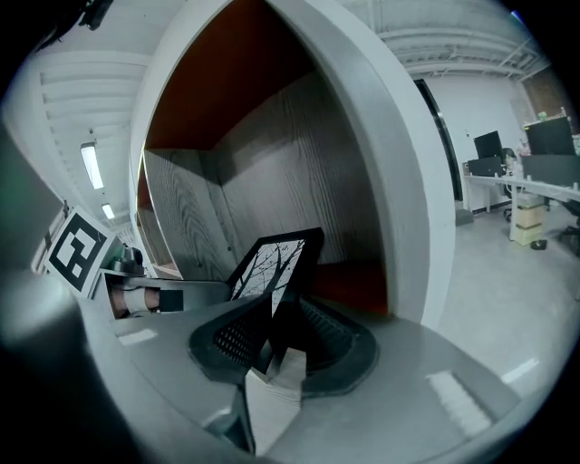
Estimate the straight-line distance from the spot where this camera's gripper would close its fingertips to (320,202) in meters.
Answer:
0.120

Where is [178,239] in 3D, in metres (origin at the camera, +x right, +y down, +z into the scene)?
(-0.165, 0.018, 0.174)

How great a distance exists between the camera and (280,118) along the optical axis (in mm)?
158

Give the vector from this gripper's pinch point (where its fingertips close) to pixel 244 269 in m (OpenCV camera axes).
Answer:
(-0.045, -0.004, 0.045)

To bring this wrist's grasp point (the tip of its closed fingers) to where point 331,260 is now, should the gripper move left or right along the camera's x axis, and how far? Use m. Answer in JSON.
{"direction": "right", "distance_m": 0.070}

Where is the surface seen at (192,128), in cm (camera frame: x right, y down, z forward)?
(-14.6, -15.3, 15.5)

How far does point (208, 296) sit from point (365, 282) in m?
0.163

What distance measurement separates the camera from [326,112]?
0.131 meters

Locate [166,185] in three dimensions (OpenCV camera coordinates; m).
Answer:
(-0.190, -0.066, 0.165)

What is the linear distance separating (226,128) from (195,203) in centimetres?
14.0

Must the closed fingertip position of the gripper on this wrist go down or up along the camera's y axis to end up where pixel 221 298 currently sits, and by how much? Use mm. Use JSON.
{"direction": "down", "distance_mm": 24}

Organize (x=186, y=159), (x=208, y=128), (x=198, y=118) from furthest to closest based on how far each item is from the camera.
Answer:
1. (x=186, y=159)
2. (x=208, y=128)
3. (x=198, y=118)

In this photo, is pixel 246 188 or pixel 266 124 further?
pixel 246 188

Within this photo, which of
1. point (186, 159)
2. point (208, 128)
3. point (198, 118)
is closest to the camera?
point (198, 118)

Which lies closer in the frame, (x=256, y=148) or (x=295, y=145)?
(x=295, y=145)

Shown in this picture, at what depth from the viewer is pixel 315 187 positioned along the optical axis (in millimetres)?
171

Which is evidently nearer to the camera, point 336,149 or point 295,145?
point 336,149

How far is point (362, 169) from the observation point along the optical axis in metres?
0.136

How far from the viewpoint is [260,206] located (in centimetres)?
22.1

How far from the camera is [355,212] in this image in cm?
15.6

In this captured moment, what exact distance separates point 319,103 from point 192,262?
0.931 feet

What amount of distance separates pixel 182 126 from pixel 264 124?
0.400 ft

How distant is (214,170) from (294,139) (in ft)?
0.584

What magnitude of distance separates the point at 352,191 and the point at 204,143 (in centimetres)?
26.6

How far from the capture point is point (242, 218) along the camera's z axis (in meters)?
0.251

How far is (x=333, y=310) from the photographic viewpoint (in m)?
0.075

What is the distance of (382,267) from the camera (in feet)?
0.463
